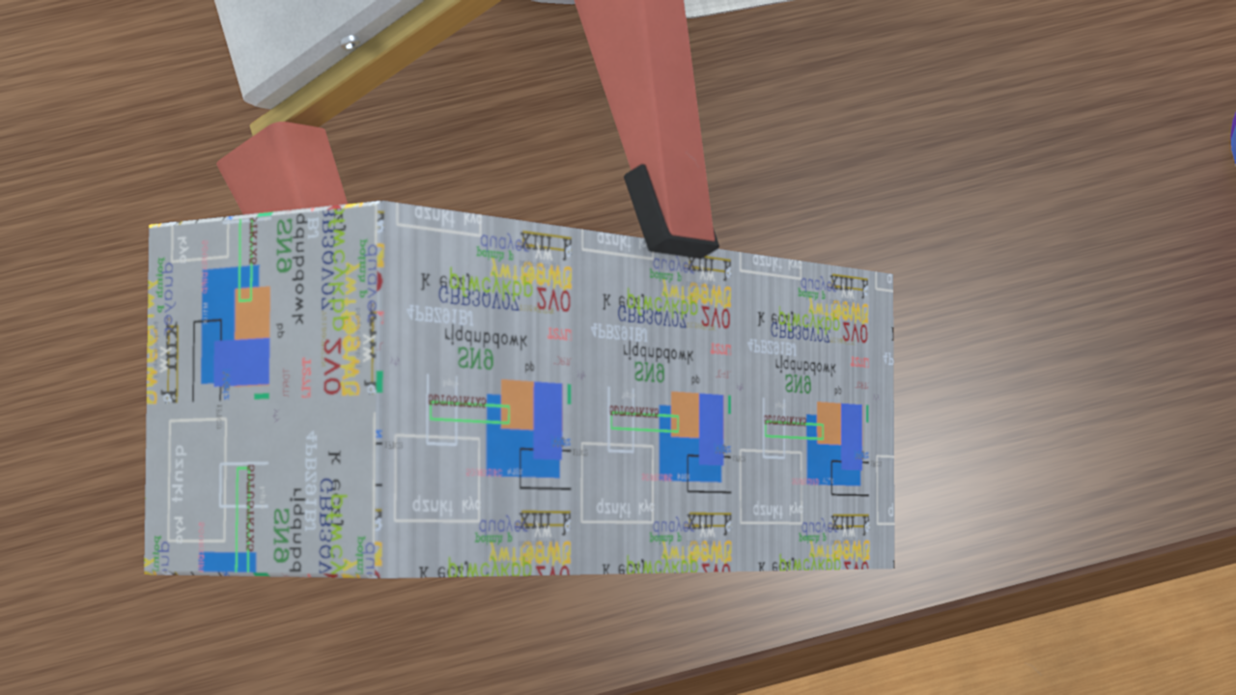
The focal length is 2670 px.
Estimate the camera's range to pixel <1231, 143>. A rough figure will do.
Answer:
About 38 inches from the camera.
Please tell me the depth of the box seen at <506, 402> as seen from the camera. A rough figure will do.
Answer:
The depth is 22 inches.
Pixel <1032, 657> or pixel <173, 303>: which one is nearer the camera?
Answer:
That's pixel <173, 303>.
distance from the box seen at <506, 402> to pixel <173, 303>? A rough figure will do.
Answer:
approx 3 inches
